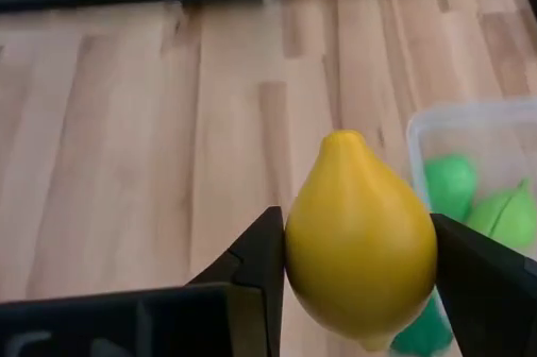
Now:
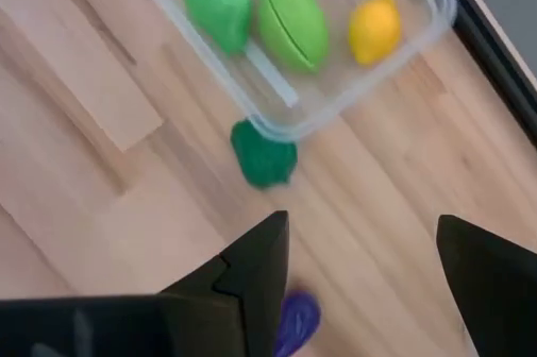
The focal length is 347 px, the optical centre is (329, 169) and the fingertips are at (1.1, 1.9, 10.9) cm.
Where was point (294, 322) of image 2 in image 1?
out of view
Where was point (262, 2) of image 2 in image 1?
[487, 202]
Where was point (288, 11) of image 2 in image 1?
[506, 225]
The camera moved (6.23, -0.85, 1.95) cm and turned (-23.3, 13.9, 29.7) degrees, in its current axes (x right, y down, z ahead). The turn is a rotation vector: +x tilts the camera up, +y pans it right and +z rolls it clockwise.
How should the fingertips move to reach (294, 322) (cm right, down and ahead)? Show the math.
In image 1: out of view, so can't triangulate
Estimated depth ≈ 26.5 cm
Right of the camera = (x - centre x) * depth / focal length = (294 - 329) * 26.5 / 347 = -2.7 cm
Down from the camera = (y - centre y) * depth / focal length = (322 - 169) * 26.5 / 347 = 11.7 cm
From the fingertips = (right, down, depth) - fingertips = (-2.7, 11.7, 26.5) - (1.1, 1.9, 10.9) = (-3.8, 9.8, 15.6) cm
Between the fingers? no
